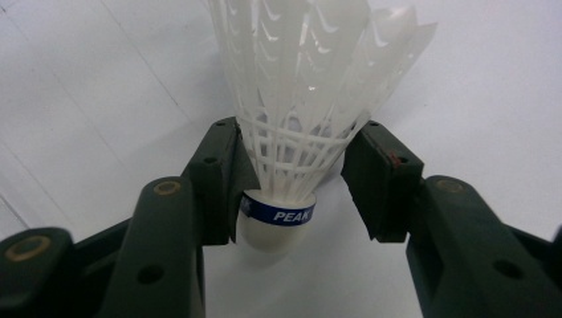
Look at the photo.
(1) What's the depth to the point at <415, 239>? Round it.
Solution: 0.07 meters
(2) Which sits closer to the camera, the point at <439, 297> or the point at <129, 73>, in this frame?
Solution: the point at <439, 297>
(3) Which is the far one, the point at <432, 196> or the point at <25, 141>?
Solution: the point at <25, 141>
(4) Checking: how far is the point at <168, 21> from the point at <432, 196>? Round it.
Solution: 0.11 meters
(5) Q: distance between the point at <439, 297> and the point at <129, 73>? Round it.
Solution: 0.12 meters
(6) please estimate depth for the point at <53, 61>
Round it.
Solution: 0.11 meters
(7) I'd like the distance from the camera to the point at <168, 21>. Round it.
Solution: 0.11 meters
